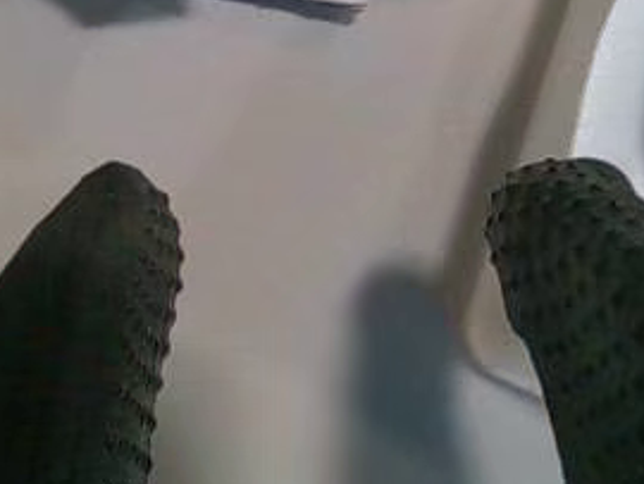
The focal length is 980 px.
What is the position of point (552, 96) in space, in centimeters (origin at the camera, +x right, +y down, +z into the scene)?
(3.9, -2.5, 16.6)

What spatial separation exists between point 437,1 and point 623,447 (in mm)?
125

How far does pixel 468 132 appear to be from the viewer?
0.569 ft

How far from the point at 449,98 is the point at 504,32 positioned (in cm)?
2.0

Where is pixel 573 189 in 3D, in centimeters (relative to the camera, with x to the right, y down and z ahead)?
(2.3, -0.5, 9.1)

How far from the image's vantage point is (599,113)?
0.148 metres

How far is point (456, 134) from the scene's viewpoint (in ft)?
0.566

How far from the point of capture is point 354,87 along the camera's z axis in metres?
0.173

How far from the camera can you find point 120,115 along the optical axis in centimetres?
16.2

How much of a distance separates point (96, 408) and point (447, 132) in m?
0.114

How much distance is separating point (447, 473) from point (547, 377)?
59 millimetres

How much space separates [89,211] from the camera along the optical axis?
0.090 m

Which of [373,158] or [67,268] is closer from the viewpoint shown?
[67,268]

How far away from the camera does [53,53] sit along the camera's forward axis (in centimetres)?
16.4

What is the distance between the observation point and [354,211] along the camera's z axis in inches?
6.37

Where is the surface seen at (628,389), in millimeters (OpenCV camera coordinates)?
(23, 11, 76)

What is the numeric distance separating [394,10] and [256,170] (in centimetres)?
4.5

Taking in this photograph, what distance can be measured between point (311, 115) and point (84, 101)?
0.039 meters

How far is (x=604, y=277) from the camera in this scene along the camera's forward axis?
82 millimetres

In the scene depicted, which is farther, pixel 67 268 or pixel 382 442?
pixel 382 442
